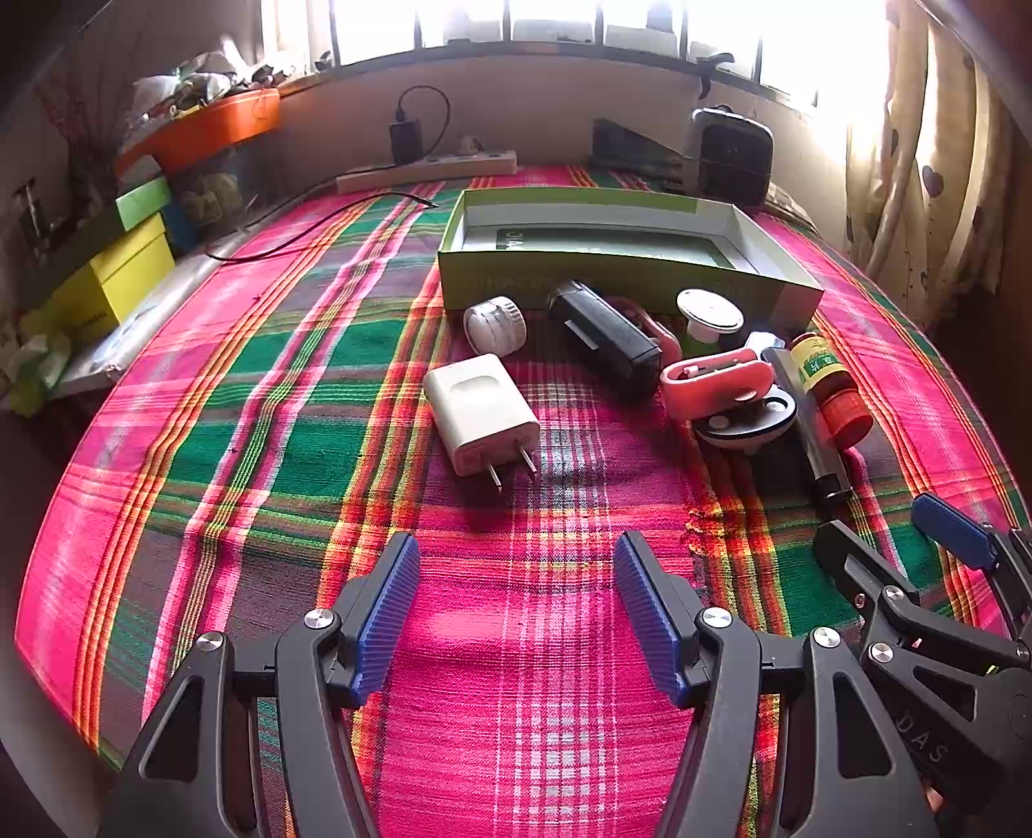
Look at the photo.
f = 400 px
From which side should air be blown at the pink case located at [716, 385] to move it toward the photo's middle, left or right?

Right.

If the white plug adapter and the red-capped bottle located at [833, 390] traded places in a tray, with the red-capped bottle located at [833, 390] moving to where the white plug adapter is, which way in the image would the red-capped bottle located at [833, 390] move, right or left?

Left.

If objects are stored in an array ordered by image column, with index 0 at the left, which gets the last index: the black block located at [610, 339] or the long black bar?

The long black bar.

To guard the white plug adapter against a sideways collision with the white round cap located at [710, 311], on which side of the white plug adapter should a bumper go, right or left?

Right.

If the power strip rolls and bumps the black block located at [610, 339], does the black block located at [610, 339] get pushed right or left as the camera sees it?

Right.

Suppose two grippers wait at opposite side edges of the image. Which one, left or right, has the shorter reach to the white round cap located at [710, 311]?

Right.

